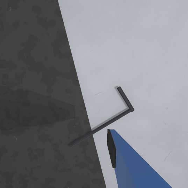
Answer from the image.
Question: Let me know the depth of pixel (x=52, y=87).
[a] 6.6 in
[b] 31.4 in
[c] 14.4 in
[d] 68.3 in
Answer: a

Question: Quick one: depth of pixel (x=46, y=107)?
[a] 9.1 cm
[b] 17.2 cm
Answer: b

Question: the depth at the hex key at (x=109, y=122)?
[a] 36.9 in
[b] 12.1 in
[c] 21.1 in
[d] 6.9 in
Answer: d

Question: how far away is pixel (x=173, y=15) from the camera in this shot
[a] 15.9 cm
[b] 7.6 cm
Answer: a

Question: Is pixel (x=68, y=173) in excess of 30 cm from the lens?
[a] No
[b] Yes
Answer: a

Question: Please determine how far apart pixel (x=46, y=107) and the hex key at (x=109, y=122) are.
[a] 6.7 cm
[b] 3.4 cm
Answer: a

